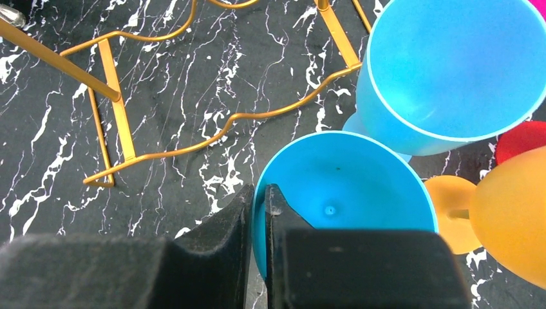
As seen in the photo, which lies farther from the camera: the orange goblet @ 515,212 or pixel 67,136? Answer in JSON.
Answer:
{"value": "pixel 67,136"}
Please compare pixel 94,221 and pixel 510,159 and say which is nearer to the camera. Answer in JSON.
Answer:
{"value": "pixel 510,159"}
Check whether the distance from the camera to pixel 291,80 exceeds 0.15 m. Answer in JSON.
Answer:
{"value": true}
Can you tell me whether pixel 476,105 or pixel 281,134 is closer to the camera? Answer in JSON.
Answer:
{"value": "pixel 476,105"}
